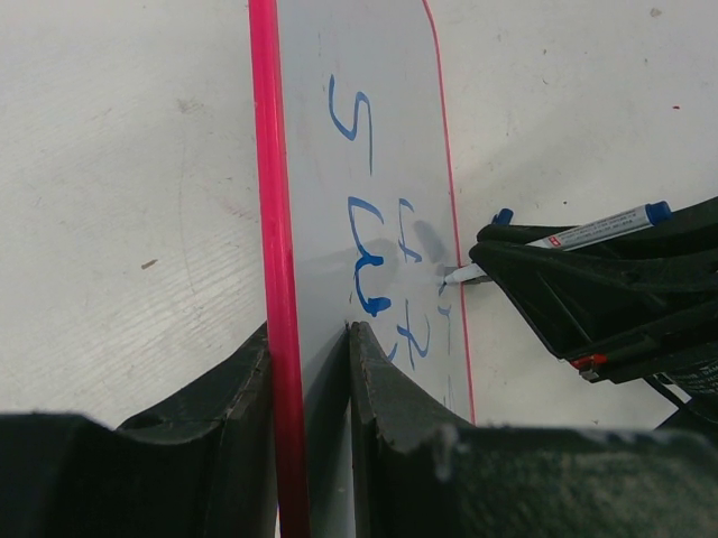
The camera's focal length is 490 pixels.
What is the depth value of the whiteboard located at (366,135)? 0.202 metres
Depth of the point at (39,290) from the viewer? 0.340 metres
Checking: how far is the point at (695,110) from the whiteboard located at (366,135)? 0.443 metres
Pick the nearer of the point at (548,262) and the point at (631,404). The point at (548,262)
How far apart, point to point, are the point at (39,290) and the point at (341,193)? 0.289 metres
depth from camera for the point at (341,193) 0.166 metres
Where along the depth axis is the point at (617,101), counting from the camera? 0.471 metres
